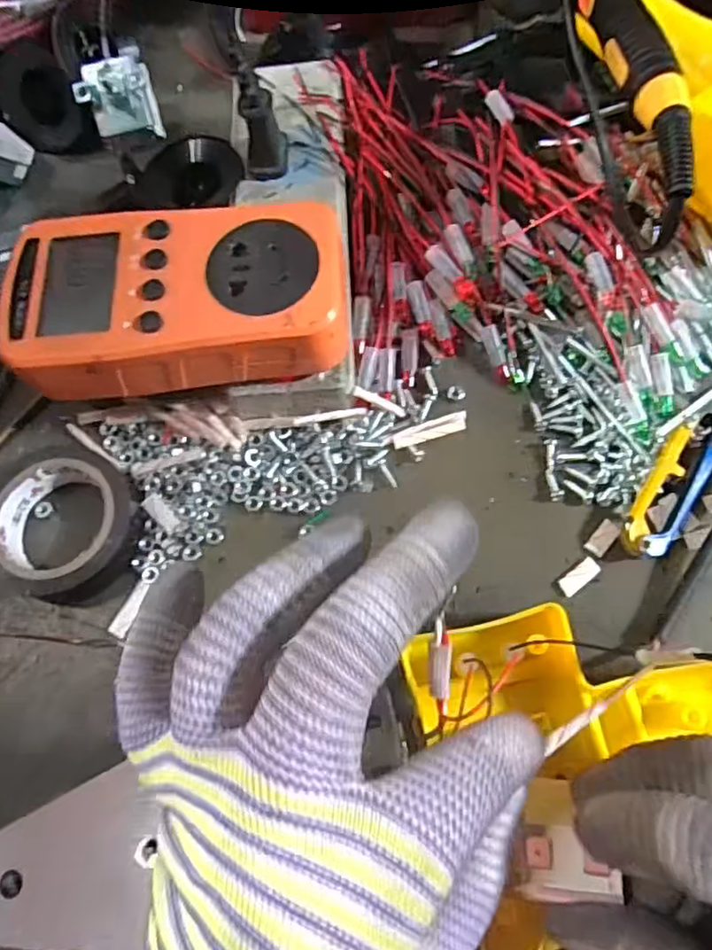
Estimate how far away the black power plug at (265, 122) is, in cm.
27.1
